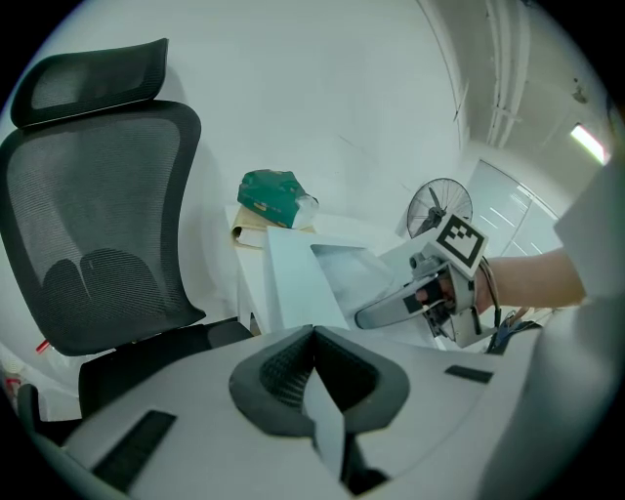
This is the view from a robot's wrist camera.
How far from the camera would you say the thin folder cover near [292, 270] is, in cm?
Approx. 17 centimetres.
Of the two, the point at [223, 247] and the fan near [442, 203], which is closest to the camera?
The point at [223, 247].
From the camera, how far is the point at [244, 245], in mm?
Approx. 265 millimetres.
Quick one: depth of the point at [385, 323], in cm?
Approx. 16 centimetres.
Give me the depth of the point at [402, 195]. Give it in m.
Approx. 1.09 metres.
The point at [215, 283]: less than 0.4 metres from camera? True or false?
False.
